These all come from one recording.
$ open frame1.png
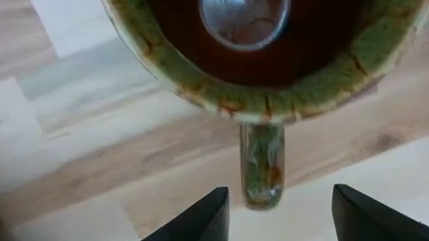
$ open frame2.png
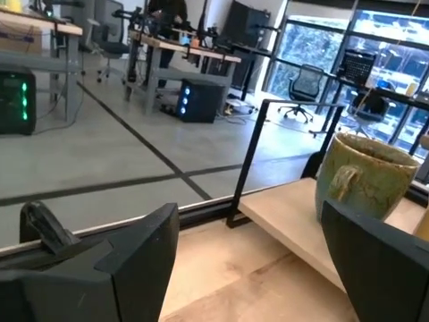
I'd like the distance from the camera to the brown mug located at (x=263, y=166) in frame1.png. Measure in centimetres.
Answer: 12 cm
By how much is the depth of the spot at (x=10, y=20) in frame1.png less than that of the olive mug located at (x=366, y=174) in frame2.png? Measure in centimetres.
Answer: 10 cm
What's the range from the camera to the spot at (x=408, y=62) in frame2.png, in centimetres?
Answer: 372 cm
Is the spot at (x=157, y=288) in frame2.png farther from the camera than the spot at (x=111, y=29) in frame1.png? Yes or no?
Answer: No
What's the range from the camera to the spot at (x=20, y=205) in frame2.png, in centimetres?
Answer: 160 cm
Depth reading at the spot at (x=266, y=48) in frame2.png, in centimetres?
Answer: 477 cm
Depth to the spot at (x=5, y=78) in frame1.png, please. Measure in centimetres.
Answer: 20 cm
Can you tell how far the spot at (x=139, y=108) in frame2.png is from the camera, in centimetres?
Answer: 362 cm
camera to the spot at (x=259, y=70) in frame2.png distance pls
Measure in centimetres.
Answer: 510 cm
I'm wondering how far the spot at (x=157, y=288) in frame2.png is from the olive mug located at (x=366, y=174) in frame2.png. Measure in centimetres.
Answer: 28 cm
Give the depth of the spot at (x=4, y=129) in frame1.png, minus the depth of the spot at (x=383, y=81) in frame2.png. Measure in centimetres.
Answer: -373 cm
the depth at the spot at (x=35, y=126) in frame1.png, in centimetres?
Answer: 21 cm
